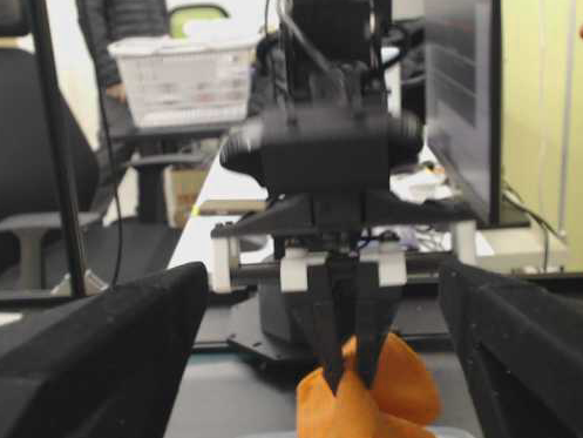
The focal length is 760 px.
Input: For this image, determine the depth of pixel (379, 120). Reply in plain English.
Output: 39.0cm or so.
Input: What depth does the camera see pixel (488, 377) at? Reply in plain English.
Output: Estimated at 13.3cm.
Input: Compare the depth of pixel (156, 265) and pixel (541, 355); which is closer to the camera? Reply in plain English.
Output: Pixel (541, 355) is nearer.
Input: Give me the range from the camera to pixel (310, 284). Reply in plain English.
Output: That's 40.3cm.
